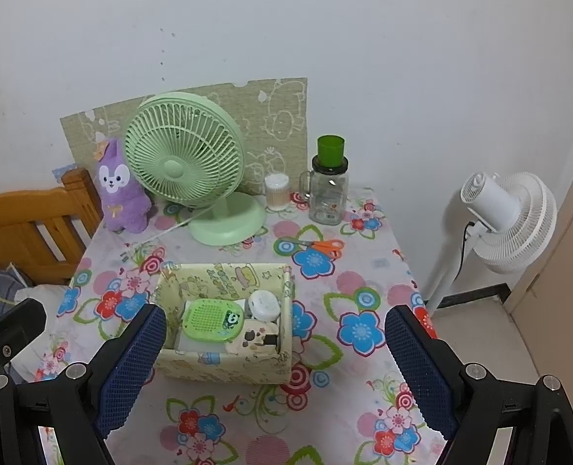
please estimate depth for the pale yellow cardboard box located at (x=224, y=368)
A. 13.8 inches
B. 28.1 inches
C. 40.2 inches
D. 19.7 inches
A. 13.8 inches
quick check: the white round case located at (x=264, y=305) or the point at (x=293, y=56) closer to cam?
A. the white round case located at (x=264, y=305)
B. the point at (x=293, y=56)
A. the white round case located at (x=264, y=305)
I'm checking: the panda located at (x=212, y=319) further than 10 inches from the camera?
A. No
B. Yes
B. Yes
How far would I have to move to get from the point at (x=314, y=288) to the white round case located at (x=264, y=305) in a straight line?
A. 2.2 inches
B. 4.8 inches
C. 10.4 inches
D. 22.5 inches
B. 4.8 inches
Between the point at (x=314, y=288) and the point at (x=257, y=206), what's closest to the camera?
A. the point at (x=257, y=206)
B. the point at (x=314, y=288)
B. the point at (x=314, y=288)
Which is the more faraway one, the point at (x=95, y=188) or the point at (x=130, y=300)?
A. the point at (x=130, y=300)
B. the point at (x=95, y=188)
B. the point at (x=95, y=188)
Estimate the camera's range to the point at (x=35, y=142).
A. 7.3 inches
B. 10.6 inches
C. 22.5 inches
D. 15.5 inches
C. 22.5 inches
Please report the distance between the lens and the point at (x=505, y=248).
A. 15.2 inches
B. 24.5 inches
B. 24.5 inches
